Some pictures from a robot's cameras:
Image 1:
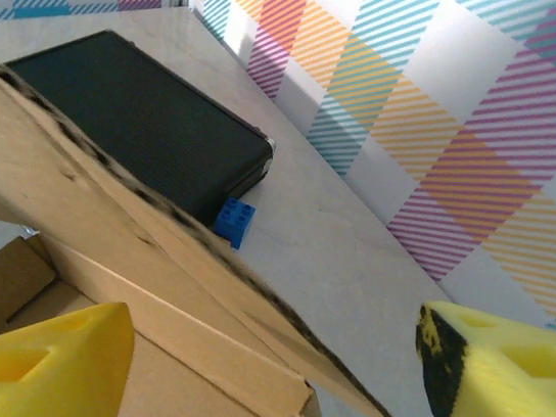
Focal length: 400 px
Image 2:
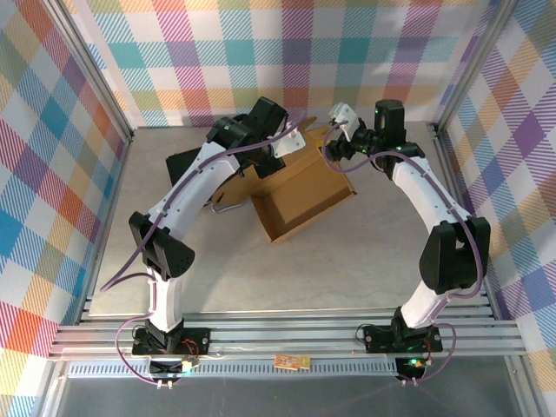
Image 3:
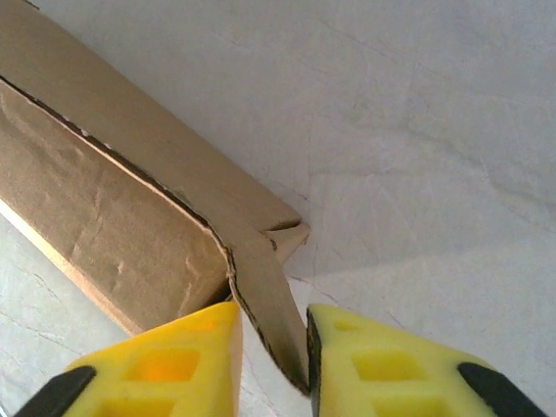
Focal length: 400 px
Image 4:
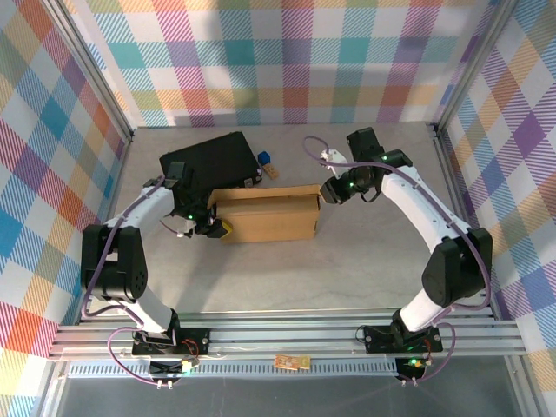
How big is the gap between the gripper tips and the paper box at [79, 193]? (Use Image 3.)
The distance from the fingertips to the paper box at [79, 193] is 8.4 centimetres.
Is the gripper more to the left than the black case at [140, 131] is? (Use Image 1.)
no
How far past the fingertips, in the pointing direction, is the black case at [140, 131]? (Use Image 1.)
The axial distance from the jaws to the black case at [140, 131] is 33.4 centimetres.
